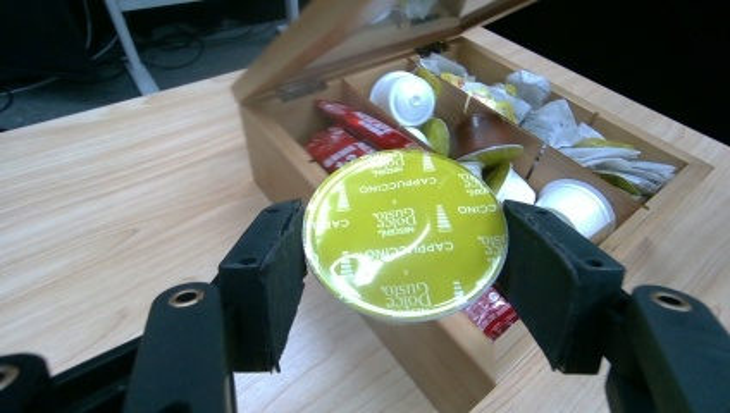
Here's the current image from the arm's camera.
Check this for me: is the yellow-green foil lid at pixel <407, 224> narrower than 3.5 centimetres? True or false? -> false
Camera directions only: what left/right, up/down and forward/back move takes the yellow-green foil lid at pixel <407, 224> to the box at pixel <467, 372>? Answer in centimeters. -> right 3.3 / down 6.6 / forward 6.8
